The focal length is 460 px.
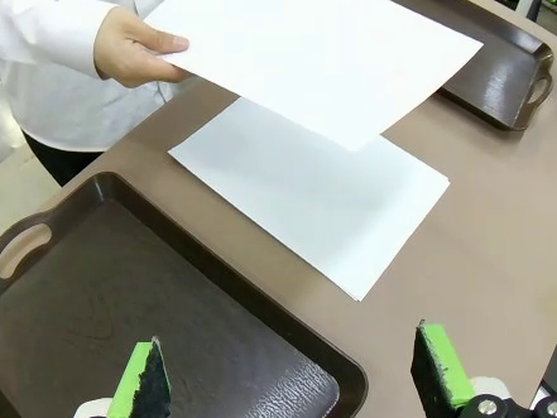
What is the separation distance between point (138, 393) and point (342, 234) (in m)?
0.43

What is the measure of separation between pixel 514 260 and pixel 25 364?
0.58 meters

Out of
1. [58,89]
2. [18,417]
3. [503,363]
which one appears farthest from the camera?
[58,89]

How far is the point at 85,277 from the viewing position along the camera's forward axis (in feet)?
1.53

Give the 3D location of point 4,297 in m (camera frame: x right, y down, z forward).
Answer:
(-0.308, 0.101, 0.445)

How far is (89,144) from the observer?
70.3 centimetres

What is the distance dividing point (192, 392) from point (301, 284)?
0.530ft

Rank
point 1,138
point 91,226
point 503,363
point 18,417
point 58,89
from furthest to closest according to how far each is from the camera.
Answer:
1. point 1,138
2. point 58,89
3. point 91,226
4. point 503,363
5. point 18,417

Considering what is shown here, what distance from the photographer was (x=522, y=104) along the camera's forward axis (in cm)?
65.7

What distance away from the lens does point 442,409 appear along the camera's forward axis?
0.10 meters

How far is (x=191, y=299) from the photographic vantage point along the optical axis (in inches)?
18.27

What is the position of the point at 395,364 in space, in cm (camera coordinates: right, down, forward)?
(12.3, 16.1, 44.6)

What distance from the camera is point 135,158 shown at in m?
0.56

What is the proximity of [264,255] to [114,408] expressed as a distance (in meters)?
0.40

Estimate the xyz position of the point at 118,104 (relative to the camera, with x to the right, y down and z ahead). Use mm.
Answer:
(-254, -166, 682)

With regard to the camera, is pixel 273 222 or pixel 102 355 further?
pixel 273 222

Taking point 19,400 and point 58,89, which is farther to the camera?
point 58,89

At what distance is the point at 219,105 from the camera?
2.014 feet

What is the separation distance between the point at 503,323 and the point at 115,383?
42.8cm

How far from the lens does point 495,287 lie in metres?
0.50

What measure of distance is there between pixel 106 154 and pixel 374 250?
354 mm

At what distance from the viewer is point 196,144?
576mm

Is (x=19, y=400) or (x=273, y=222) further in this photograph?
(x=273, y=222)
